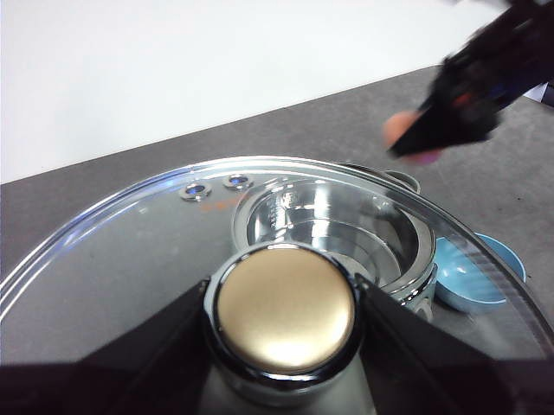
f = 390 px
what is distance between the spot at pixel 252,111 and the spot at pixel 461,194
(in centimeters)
51.4
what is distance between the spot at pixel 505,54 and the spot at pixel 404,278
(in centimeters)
22.1
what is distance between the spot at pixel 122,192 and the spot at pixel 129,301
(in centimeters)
5.3
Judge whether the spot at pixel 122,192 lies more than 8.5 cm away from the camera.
yes
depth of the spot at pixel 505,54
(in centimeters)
30.0
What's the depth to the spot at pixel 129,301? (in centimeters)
19.2
